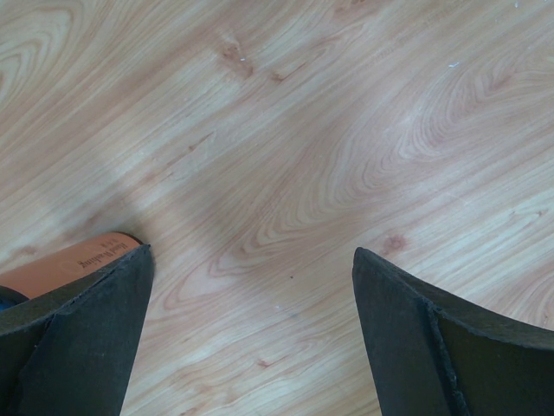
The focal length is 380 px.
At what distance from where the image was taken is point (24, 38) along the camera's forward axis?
0.256m

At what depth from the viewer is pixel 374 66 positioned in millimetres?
257

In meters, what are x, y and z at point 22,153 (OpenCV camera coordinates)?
(-0.189, -0.040, 0.265)

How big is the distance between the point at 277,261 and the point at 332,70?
138mm

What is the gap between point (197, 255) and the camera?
0.272 metres

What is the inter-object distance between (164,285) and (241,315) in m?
0.062

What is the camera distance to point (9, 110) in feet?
0.857

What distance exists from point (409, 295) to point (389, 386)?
0.105 ft

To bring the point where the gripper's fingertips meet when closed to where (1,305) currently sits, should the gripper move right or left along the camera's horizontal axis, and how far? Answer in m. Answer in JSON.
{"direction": "left", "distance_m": 0.103}

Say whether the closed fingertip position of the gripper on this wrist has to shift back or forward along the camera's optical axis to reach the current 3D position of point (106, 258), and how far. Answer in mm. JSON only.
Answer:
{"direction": "forward", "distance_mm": 67}

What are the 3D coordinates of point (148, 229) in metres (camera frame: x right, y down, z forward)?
(-0.095, 0.016, 0.270)

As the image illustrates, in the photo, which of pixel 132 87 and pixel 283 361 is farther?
pixel 283 361

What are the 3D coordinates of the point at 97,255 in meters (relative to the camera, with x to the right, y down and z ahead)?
(-0.106, 0.028, 0.213)

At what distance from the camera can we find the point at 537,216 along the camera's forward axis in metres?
0.267

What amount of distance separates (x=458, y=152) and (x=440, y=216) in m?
0.045

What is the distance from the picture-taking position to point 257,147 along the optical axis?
0.863ft

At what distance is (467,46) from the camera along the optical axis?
255mm

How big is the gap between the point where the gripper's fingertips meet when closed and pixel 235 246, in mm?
124

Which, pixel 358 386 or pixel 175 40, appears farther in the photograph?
pixel 358 386

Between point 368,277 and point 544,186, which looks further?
point 544,186

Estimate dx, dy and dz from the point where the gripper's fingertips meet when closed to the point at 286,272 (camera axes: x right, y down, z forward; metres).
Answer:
(0.017, 0.028, 0.124)

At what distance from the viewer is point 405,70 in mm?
257

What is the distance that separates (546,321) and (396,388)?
23.4 cm

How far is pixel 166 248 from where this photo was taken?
0.272 meters

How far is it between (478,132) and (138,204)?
0.243m
